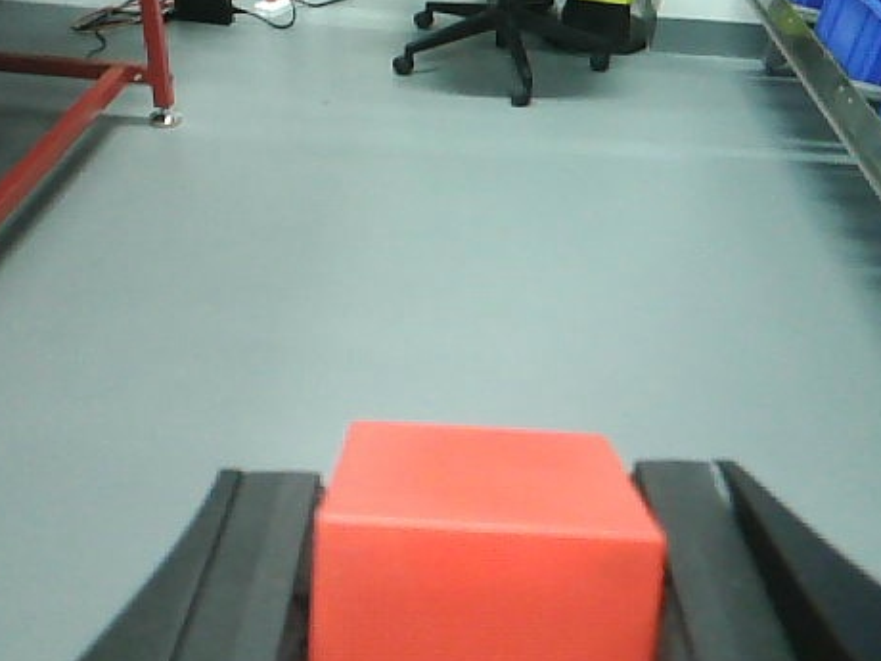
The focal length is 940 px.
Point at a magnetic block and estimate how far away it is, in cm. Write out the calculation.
Pixel: (489, 562)
Opposite edges: (313, 592), (660, 598)
Size in the image = √((660 - 313)² + (598 - 592)²) = 347 px
Physical size ≈ 3.4 cm
Depth = focal length × physical size / size in the image = 940 × 3.4 / 347 = 9.2 cm
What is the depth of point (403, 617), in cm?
9.1
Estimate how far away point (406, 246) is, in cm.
197.1
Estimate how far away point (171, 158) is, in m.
2.228
